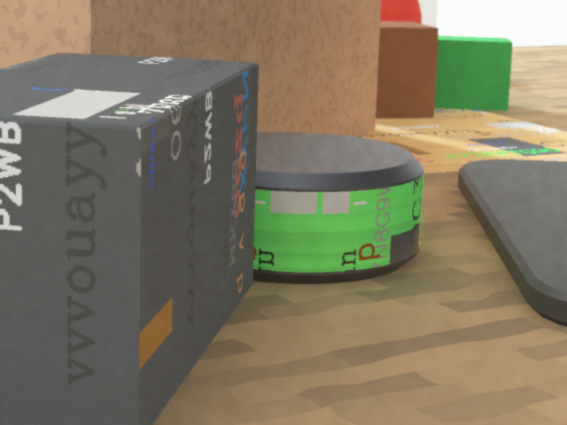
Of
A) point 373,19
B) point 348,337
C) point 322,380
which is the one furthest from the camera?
point 373,19

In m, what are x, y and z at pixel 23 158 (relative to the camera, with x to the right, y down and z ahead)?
(-0.053, -0.011, 0.261)

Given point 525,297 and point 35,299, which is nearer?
point 35,299

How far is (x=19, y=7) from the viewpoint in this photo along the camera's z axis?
1.356ft

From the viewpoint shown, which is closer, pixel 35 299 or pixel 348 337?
pixel 35 299

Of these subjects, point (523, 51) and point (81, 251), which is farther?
point (523, 51)

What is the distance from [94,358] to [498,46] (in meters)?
0.544

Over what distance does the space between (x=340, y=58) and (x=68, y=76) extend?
31.3cm

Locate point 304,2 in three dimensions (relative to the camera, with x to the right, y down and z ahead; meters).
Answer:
(0.009, -0.095, 0.574)

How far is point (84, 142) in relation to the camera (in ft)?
0.847

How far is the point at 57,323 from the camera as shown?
268 mm

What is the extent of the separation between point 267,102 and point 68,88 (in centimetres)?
24.6

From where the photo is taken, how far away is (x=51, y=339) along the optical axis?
26.9 cm

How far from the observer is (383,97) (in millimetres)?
729

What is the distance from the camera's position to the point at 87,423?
272 millimetres

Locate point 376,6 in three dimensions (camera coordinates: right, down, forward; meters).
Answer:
(0.049, -0.108, 0.671)

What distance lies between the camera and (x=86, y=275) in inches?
10.41

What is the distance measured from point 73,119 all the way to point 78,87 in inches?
1.96

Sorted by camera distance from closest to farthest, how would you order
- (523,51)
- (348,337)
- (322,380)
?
1. (322,380)
2. (348,337)
3. (523,51)

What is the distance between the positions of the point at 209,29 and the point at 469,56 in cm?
31.9

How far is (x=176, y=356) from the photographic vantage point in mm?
299

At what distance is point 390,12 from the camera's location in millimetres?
931

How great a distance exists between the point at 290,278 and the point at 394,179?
1.78 inches
